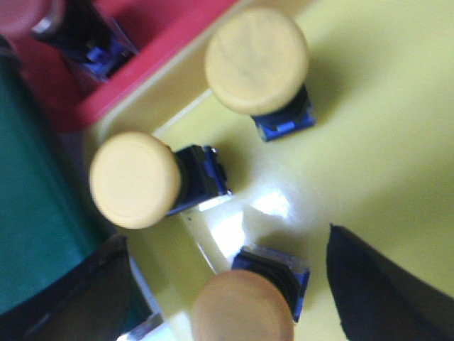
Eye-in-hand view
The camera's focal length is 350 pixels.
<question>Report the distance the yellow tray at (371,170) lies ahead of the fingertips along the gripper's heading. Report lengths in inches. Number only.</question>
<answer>3.0</answer>
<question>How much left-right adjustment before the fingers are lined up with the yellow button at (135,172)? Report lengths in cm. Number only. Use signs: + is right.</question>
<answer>-3.9</answer>
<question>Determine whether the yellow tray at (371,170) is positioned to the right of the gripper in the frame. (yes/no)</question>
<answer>Yes.</answer>
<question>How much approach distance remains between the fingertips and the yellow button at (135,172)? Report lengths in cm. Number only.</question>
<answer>3.0</answer>
